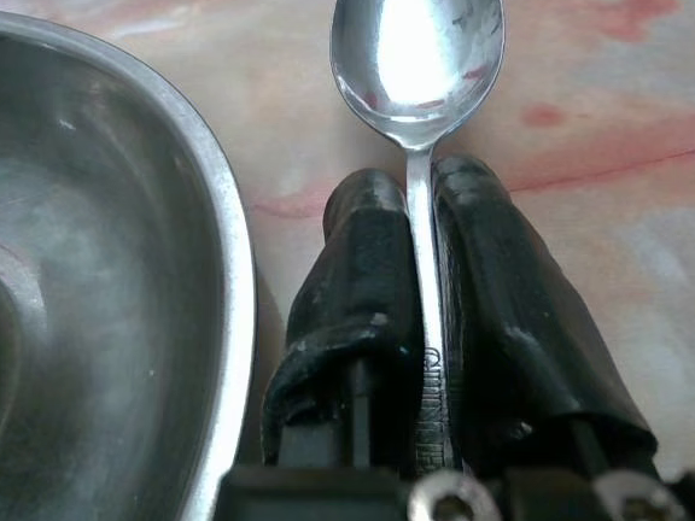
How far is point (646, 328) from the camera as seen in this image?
0.101 metres

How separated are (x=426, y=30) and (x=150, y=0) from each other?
131 millimetres

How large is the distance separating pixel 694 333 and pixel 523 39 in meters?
0.109

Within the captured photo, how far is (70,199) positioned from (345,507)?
0.101m

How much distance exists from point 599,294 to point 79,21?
19.6 centimetres

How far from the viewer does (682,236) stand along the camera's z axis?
11.4cm

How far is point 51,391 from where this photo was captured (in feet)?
0.325

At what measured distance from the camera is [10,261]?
0.113 metres

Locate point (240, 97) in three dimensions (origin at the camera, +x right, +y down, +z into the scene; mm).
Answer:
(-33, -50, 148)

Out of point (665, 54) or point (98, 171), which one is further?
point (665, 54)

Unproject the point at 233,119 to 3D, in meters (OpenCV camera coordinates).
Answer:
(-0.033, -0.041, 0.141)

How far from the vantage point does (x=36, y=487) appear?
0.091 metres

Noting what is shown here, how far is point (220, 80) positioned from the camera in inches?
6.02

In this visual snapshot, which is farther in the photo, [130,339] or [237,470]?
[130,339]

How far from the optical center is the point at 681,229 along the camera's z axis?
0.376ft

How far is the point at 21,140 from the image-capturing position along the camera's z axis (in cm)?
11.7

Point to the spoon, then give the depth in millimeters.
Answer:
[418,50], 107 millimeters

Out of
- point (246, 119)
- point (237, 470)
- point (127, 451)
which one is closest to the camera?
point (237, 470)
